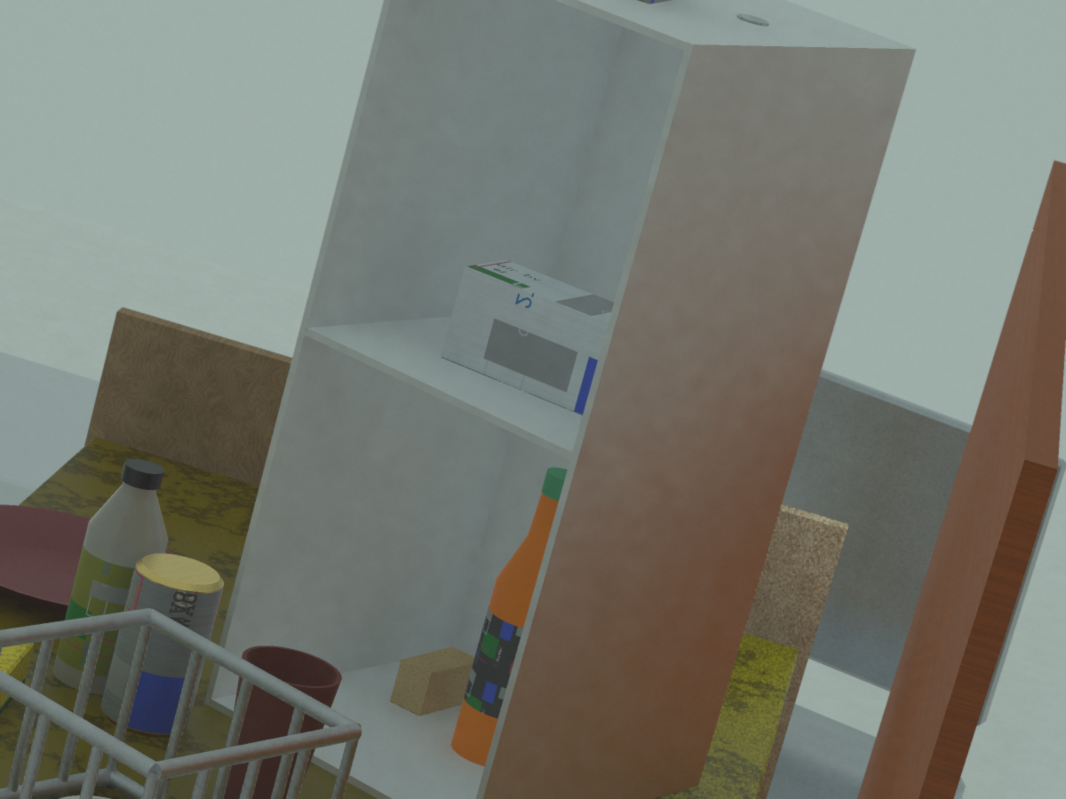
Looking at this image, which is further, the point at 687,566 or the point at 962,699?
the point at 687,566

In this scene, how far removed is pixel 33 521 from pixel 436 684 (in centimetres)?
39.3

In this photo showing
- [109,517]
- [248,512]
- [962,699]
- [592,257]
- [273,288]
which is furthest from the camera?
[273,288]

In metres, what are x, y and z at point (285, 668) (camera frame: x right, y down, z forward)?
(-0.176, 0.192, 2.638)

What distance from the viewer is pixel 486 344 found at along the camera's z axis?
107.15 inches

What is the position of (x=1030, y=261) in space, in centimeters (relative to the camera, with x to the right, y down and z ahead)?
(40.7, -11.3, 303.7)

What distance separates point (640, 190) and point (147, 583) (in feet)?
1.708

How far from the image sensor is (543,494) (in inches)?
109.58

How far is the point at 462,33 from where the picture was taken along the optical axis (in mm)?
2742

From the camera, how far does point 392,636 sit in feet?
9.736

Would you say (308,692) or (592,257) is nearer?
(308,692)

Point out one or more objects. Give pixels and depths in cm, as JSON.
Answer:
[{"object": "coin", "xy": [752, 19], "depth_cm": 267.3}, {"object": "box", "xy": [432, 681], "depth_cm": 287.7}]

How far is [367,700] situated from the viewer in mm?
2886

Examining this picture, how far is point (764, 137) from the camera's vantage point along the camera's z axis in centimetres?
262.9

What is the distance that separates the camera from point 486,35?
2.767m

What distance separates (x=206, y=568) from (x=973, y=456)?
2.176 feet

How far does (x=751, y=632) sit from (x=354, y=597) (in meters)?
0.544

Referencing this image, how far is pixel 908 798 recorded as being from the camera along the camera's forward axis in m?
2.351
